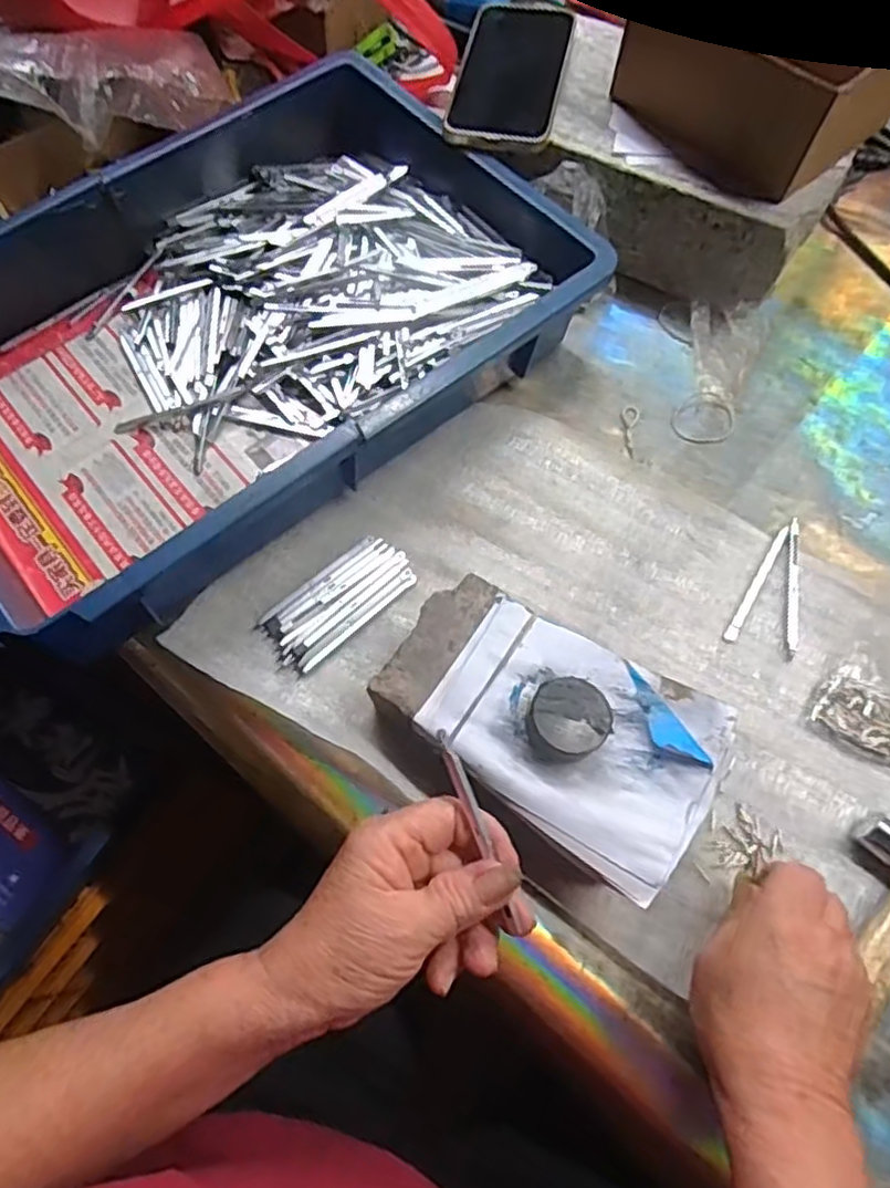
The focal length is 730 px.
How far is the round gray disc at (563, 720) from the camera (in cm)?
36.3
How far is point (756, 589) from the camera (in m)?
0.441
